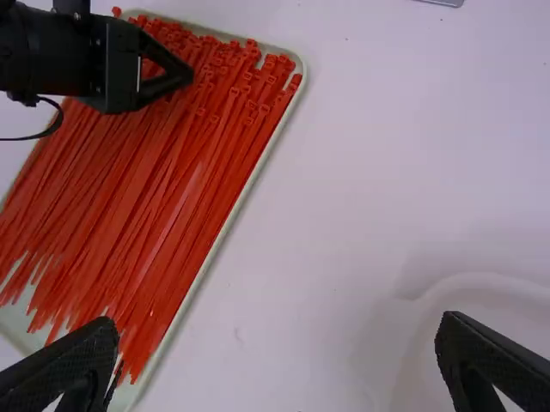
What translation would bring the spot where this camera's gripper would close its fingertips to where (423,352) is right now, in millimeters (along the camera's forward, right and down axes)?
(142, 103, 66)

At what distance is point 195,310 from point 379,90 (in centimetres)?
25.5

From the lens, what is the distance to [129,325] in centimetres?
29.8

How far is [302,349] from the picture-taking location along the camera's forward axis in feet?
0.866

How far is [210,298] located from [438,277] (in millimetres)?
186

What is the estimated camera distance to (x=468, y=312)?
0.237 metres

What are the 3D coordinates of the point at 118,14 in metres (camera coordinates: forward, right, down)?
(0.397, -0.188, -0.233)

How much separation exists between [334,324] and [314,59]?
0.246 metres

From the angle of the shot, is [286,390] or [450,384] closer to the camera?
[450,384]

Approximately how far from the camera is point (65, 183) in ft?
1.182

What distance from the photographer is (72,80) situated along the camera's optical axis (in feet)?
0.788

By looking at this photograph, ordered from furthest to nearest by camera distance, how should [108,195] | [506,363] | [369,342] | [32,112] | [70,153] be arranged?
1. [32,112]
2. [70,153]
3. [108,195]
4. [369,342]
5. [506,363]

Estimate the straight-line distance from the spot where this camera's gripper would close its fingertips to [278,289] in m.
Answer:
0.189

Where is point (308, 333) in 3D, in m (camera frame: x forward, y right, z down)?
(0.266, 0.025, 0.098)

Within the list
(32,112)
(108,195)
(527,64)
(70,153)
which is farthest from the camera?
(32,112)

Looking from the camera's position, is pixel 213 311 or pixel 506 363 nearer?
pixel 506 363

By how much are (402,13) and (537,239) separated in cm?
23.2

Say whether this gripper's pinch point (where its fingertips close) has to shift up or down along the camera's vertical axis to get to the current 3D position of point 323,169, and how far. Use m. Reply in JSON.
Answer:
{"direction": "up", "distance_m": 0.070}

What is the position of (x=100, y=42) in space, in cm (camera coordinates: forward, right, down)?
(23.4, -12.3, -11.7)

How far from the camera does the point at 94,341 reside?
8.4 centimetres

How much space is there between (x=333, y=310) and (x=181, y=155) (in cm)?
19.8

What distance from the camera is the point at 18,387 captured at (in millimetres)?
61

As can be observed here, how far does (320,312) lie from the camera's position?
0.268 m

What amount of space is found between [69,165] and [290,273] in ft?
0.886

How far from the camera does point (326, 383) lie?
253mm

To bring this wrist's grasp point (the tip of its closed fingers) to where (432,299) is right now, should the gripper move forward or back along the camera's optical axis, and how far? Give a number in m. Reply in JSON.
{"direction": "forward", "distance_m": 0.116}
